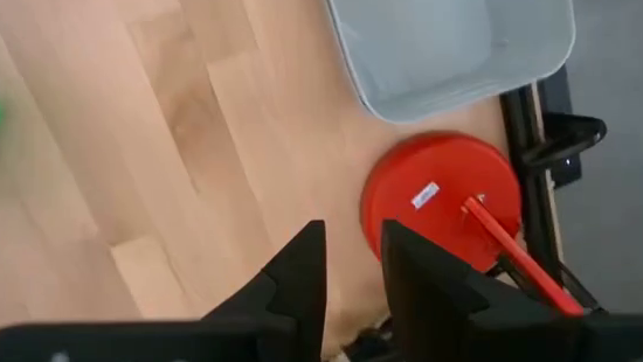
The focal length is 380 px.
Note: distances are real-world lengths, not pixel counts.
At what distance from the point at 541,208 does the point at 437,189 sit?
0.356 feet

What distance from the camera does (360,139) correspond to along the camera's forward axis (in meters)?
0.342

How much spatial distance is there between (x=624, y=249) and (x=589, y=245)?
0.429 feet

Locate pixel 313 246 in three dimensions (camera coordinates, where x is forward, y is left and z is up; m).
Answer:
(0.086, 0.002, -0.015)

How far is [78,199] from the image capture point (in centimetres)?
32.6

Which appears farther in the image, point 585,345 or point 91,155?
point 91,155

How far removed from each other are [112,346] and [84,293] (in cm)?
38.3

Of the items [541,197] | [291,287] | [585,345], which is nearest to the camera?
[585,345]

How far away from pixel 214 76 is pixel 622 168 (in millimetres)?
1381

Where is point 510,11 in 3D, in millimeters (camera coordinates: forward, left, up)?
(293, -148, 134)

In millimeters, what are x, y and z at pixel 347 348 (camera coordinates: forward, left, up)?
(375, -26, -165)

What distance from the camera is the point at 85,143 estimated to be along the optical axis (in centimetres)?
31.5

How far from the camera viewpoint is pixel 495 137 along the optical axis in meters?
0.352

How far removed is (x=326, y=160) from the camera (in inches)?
13.52

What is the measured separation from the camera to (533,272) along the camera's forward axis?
0.294 meters

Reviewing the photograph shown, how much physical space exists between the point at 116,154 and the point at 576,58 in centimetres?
125.4

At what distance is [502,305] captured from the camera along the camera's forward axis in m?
0.062

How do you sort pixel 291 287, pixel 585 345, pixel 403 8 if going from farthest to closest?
pixel 403 8, pixel 291 287, pixel 585 345

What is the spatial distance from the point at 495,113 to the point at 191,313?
34.4cm

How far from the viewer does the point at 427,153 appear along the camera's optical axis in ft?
1.078

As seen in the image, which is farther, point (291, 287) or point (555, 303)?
point (555, 303)

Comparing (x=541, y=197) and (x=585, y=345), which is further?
(x=541, y=197)

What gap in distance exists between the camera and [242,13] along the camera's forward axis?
30.4 cm
